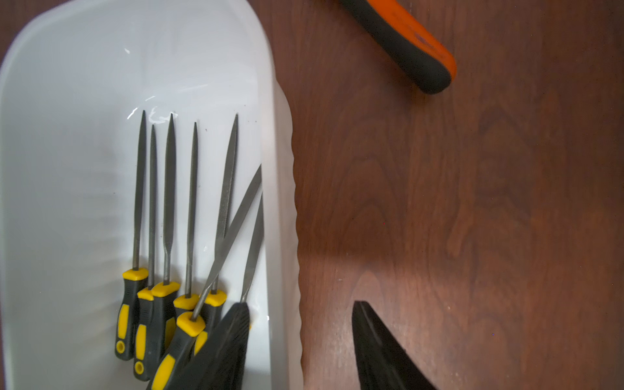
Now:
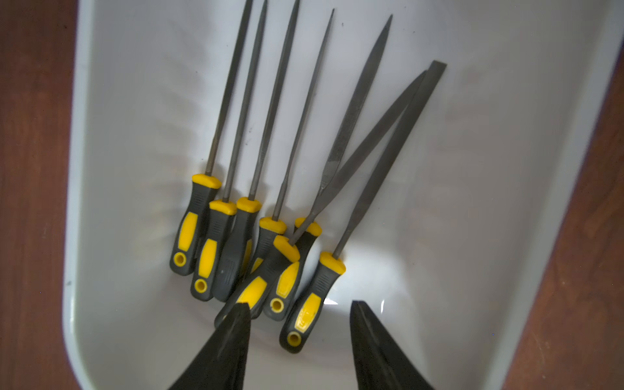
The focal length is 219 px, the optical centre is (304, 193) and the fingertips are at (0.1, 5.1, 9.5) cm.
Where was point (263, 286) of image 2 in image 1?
[172, 365]
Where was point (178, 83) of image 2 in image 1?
[97, 206]
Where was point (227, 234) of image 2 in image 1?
[151, 318]
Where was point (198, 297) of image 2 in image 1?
[139, 378]
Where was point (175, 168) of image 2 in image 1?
[108, 270]
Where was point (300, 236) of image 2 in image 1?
[201, 308]
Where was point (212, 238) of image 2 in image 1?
[143, 323]
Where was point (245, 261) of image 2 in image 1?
[169, 338]
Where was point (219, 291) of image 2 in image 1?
[150, 369]
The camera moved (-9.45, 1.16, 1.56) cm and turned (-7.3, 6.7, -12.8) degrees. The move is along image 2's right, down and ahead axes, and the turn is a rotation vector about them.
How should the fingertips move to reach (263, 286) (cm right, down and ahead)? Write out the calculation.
In image 1: (172, 365)
Lens distortion: small
Corrected for the turn = (172, 365) rotated by (7.3, -6.7, 12.8) degrees = (114, 301)
Shift in x = 114 − 263 = -149 px
Pixels from centre = 114 − 304 = -190 px
Depth = (focal length × move right − pixels from centre × move ahead) ÷ shift = (219 × (-9.45) − (-190) × 1.56) ÷ (-149) = (-2069.55 − (-296.4)) ÷ (-149) = -1773.15 ÷ (-149) = 11.9 cm
Right of the camera ≈ -2.2 cm
Down from the camera ≈ 4.8 cm
Offset = (right, down, depth) − fingertips = (-2.2, 4.8, 11.9) − (0.1, 5.1, 9.5) = (-2.3, -0.3, 2.4) cm
Between the fingers? no
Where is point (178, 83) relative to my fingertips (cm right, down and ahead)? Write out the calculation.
In image 1: (97, 206)
Lens distortion: small
Corrected for the turn = (97, 206) rotated by (7.3, -6.7, 12.8) degrees = (45, 122)
Shift in x = 45 − 178 = -133 px
Pixels from centre = 45 − 304 = -259 px
Depth = (focal length × move right − pixels from centre × move ahead) ÷ shift = (219 × (-9.45) − (-259) × 1.56) ÷ (-133) = (-2069.55 − (-404.04)) ÷ (-133) = -1665.51 ÷ (-133) = 12.5 cm
Right of the camera ≈ -7.2 cm
Down from the camera ≈ -5.9 cm
Offset = (right, down, depth) − fingertips = (-7.2, -5.9, 12.5) − (0.1, 5.1, 9.5) = (-7.3, -11.0, 3.0) cm
Between the fingers? no
